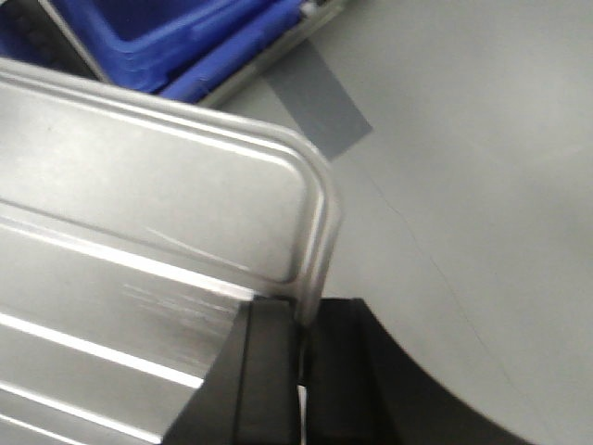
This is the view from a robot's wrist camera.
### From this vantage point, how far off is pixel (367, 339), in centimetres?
9.1 centimetres

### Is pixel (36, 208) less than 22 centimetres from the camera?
yes

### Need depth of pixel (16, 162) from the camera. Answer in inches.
5.2 inches

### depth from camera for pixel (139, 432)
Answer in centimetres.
15.8 centimetres

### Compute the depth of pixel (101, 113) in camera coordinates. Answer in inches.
4.6 inches

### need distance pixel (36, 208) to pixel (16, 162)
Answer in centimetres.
1.5 centimetres

